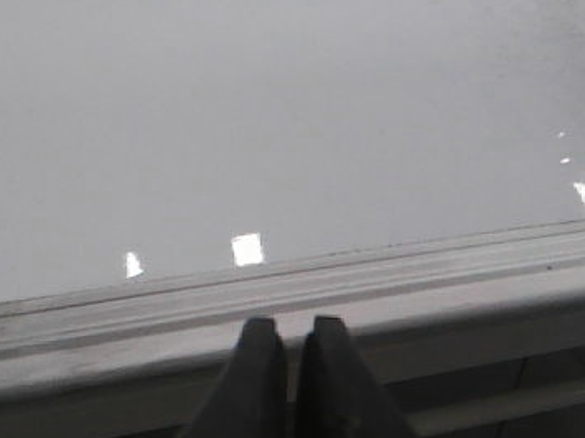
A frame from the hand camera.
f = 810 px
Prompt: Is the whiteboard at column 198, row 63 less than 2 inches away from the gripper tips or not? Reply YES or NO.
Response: NO.

